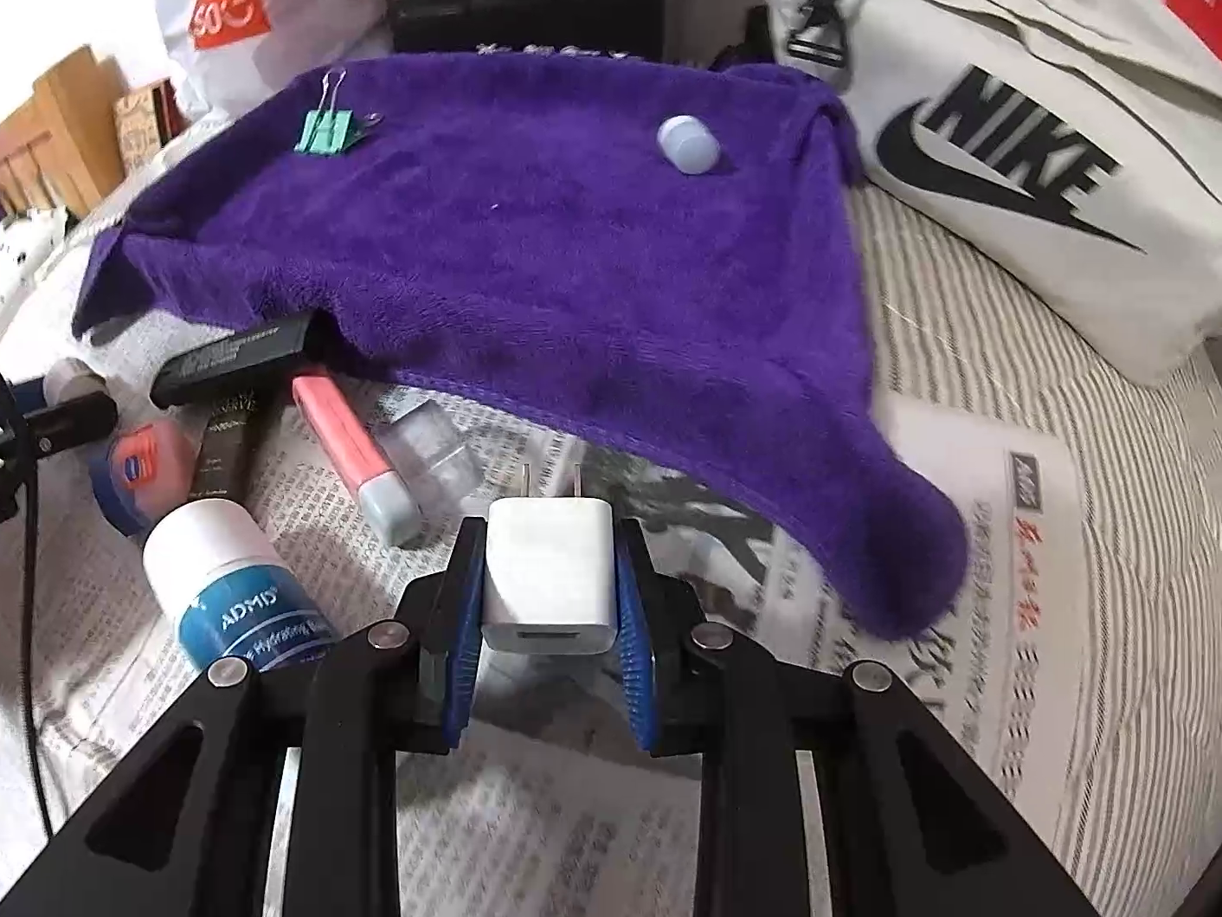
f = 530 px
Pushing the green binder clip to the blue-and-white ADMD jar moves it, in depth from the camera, closer
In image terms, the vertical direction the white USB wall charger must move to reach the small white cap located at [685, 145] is up.
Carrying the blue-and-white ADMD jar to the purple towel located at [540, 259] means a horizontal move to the right in the frame.
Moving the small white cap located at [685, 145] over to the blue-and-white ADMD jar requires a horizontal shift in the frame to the left.
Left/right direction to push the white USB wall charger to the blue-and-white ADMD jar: left.
